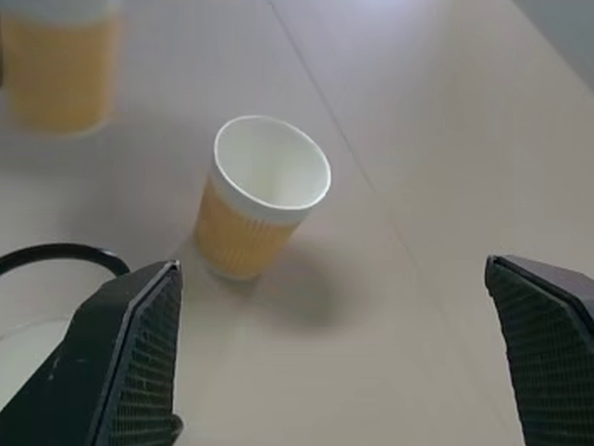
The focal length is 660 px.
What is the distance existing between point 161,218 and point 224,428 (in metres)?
0.14

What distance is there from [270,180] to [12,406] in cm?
35.8

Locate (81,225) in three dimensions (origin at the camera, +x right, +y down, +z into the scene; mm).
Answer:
(-134, 2, 404)

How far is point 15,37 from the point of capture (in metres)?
0.30

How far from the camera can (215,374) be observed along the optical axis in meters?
0.38

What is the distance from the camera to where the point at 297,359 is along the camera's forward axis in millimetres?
407

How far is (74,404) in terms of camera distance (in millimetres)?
67

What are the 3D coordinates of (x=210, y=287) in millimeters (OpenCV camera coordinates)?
(-54, 40, 415)

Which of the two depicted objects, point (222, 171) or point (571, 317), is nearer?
point (571, 317)

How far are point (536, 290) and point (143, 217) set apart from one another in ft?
1.19

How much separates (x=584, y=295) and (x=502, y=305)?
2.3 cm

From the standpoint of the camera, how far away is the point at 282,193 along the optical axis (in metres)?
0.42

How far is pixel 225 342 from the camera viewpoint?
1.296ft

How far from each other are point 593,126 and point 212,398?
0.61m

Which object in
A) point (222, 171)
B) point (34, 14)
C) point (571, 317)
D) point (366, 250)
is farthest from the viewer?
point (366, 250)

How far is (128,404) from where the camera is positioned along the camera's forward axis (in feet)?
0.23

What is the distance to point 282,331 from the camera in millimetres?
416

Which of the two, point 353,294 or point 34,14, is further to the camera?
point 353,294

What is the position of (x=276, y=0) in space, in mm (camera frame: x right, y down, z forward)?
(-22, -231, 675)

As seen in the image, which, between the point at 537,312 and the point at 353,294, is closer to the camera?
the point at 537,312

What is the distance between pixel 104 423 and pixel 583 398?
0.172 ft

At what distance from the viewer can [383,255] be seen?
492 mm

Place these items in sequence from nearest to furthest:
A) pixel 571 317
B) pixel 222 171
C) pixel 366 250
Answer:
pixel 571 317
pixel 222 171
pixel 366 250
